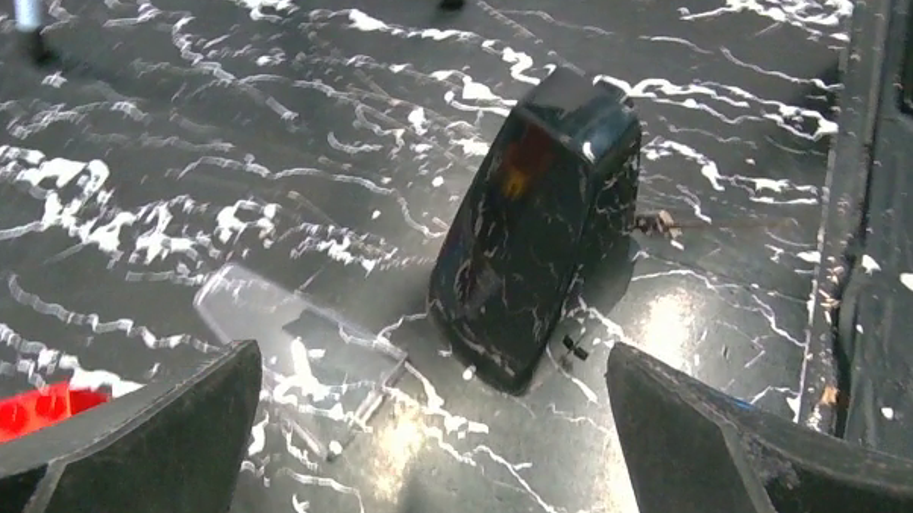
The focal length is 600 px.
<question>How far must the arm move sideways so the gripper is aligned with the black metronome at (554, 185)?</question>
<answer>It comes to 42 millimetres right.</answer>
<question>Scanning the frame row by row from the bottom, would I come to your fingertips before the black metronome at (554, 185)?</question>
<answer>Yes.</answer>
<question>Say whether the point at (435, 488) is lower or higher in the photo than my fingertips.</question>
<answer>The point at (435, 488) is lower in the photo.</answer>
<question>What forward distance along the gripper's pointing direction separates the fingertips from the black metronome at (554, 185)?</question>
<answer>It's 83 millimetres.</answer>
